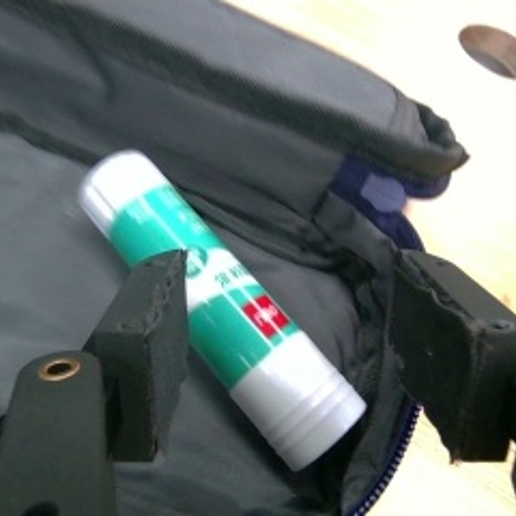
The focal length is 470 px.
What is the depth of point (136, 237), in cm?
12.8
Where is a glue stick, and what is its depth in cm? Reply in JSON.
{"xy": [302, 405], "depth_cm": 11.3}
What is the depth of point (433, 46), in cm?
25.5
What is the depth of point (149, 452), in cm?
7.3
